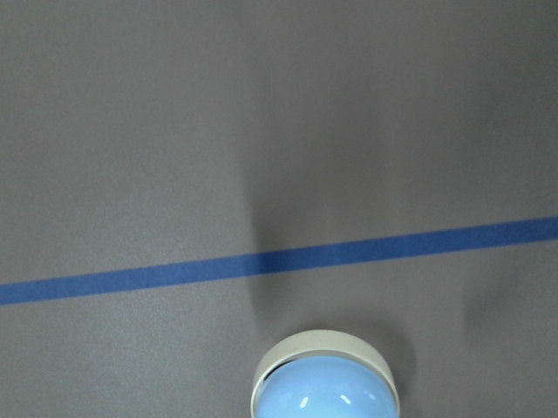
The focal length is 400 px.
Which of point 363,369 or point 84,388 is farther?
point 84,388

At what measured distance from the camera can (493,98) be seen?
0.500 ft

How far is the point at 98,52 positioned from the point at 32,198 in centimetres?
6.9

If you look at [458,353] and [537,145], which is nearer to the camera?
[537,145]

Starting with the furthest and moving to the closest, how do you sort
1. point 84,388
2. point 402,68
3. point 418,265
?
1. point 84,388
2. point 418,265
3. point 402,68

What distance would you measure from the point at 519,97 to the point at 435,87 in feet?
0.104

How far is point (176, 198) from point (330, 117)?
71 mm

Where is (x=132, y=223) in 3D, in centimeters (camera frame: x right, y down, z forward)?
(-6.3, 0.5, 17.4)

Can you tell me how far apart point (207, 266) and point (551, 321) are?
0.152 metres

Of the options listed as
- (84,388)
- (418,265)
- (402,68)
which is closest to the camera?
(402,68)

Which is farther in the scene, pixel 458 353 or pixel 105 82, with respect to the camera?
pixel 458 353

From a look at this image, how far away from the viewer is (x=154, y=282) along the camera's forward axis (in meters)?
0.180

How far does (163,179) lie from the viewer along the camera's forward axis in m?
0.168

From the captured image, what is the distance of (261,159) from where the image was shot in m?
0.163

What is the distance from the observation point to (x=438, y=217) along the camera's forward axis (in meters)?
0.166

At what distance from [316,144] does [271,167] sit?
2.0 centimetres

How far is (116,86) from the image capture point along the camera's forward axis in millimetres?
159

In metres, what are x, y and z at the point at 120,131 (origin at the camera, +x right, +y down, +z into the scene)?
(-0.064, -0.032, 0.164)

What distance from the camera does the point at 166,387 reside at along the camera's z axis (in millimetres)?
195

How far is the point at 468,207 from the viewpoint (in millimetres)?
164

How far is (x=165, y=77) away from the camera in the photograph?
0.157m

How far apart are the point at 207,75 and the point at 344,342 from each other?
12.4cm

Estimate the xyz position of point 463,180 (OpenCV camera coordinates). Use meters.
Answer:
(0.073, -0.012, 0.161)
